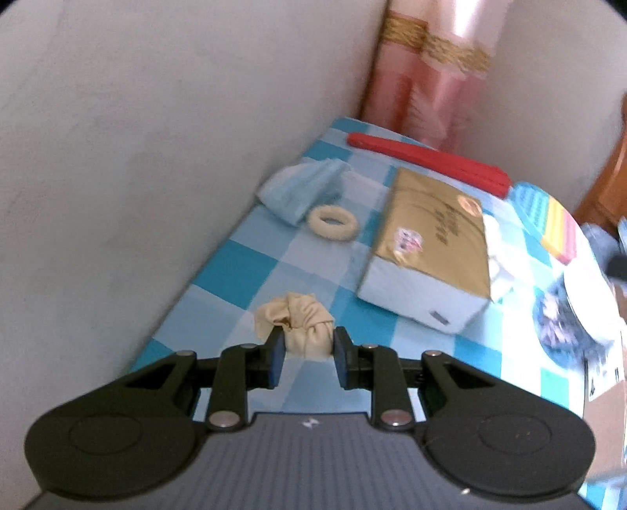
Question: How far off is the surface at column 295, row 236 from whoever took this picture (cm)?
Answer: around 27.6 cm

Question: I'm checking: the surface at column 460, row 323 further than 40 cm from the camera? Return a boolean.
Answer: false

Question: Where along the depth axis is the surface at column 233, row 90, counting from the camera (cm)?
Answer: around 17.1 cm

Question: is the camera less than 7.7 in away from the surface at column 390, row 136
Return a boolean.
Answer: false

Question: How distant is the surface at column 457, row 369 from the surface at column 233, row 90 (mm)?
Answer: around 204 mm

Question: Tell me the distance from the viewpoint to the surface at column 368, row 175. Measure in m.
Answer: around 0.363 m

